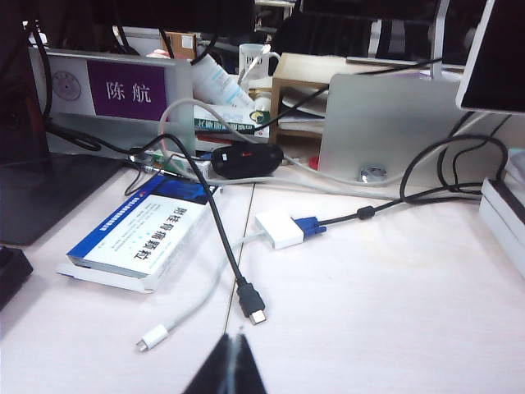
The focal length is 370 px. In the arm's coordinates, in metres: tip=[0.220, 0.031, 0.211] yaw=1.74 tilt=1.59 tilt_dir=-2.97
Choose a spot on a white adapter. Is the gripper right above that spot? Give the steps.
White adapter: at (279, 231)
Spot straight below the gripper: below the picture
Offset right in the picture: about 0.024 m
Offset up in the picture: about 0.303 m
Picture right, in the arm's axes = (cos(yaw), sin(yaw)) = (cos(1.74), sin(1.74)) = (-0.168, 0.986)
Picture up, in the arm's axes = (-sin(yaw), cos(yaw)) = (-0.986, -0.168)
Move = offset right * picture right + offset up * picture up = 0.024 * (-0.168, 0.986) + 0.303 * (-0.986, -0.168) = (-0.303, -0.027) m
Goal = tip + move = (0.220, 0.031) + (-0.303, -0.027) = (-0.083, 0.004) m
Distance to move = sqrt((-0.303)^2 + (-0.027)^2) = 0.304 m
Lined up (within 0.02 m)? 0.304 >= 0.02, so no
